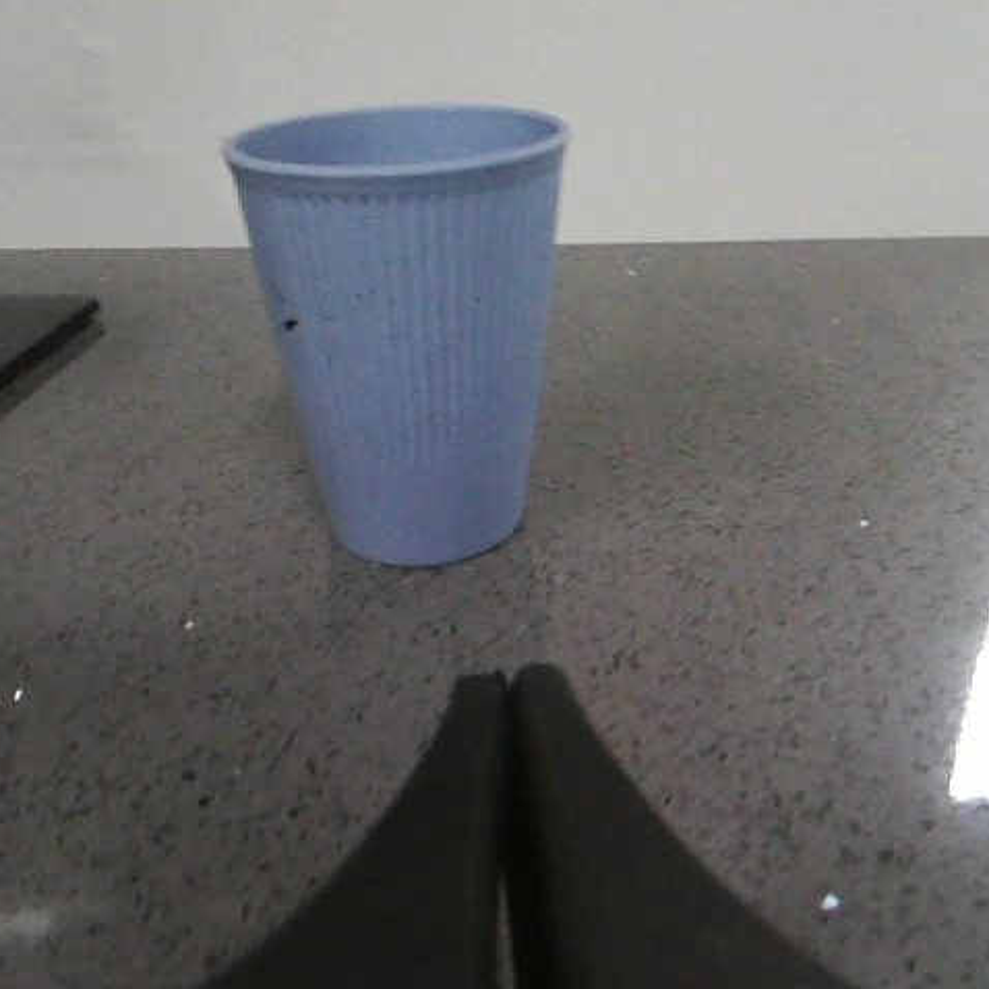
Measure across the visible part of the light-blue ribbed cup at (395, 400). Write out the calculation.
Actual span ≈ 12.3 cm
Opposite edges: (395, 108), (395, 561)
Span in pixels = 561 - 108 = 453 px
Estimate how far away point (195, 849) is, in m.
0.193
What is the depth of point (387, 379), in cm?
23.6
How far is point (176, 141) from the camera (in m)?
0.529
